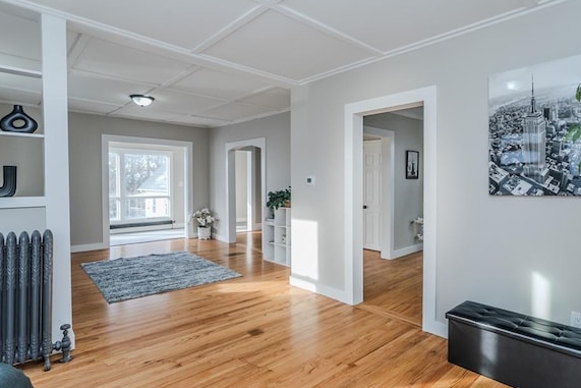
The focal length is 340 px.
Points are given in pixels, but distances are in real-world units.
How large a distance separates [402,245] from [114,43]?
5116mm

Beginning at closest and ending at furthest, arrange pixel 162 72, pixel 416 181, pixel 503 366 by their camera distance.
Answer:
pixel 503 366
pixel 162 72
pixel 416 181

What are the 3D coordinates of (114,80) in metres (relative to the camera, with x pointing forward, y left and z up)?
(4.22, 2.19, 1.41)

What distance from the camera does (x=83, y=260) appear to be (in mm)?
5614

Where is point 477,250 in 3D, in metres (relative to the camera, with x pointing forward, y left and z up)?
(2.72, -1.47, -0.44)

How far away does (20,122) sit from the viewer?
98.3 inches

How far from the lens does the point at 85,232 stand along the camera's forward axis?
6359 mm

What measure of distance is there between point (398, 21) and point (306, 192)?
2.13m

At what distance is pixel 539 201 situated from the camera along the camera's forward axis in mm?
2409

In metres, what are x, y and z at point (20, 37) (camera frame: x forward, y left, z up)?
(2.93, 2.34, 1.36)

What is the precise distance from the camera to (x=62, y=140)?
2.48 meters

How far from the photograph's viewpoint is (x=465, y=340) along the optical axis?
2416 millimetres

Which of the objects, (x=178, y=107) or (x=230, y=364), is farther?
(x=178, y=107)

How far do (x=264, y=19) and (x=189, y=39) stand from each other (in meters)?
0.73

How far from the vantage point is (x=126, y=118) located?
266 inches

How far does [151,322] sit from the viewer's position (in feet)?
10.6

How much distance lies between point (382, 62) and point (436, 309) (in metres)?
2.32

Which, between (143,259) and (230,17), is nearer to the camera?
(230,17)

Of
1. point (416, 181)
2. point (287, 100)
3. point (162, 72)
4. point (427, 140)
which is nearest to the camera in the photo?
point (427, 140)

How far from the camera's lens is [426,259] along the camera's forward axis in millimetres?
3008

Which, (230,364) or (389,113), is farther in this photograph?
(389,113)

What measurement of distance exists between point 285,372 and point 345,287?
1525mm

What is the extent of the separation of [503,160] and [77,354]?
350 centimetres
